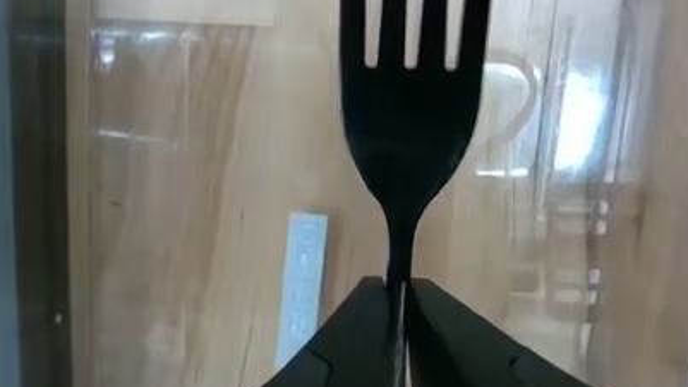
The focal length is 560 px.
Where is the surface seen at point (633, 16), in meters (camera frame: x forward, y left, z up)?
(0.121, -0.063, 0.039)

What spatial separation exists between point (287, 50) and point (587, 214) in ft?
0.258

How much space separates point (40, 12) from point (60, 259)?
2.33 inches

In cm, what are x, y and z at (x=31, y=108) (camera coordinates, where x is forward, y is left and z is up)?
(13.0, 7.3, 2.0)

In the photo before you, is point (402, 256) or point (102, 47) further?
point (102, 47)

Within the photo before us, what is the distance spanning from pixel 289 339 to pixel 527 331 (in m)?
0.058

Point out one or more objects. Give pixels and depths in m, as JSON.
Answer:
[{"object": "black fork", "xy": [410, 119], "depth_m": 0.096}]

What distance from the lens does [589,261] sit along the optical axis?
0.128m

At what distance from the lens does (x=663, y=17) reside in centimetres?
12.1

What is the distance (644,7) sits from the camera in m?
0.121

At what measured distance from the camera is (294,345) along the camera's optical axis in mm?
137

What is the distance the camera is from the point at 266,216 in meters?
0.134

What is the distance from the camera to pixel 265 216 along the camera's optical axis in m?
0.134

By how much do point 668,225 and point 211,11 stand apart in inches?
4.56

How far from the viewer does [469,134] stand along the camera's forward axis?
3.76 inches

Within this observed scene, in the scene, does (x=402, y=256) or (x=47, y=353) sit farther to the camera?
(x=47, y=353)

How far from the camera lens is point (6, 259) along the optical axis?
130 mm
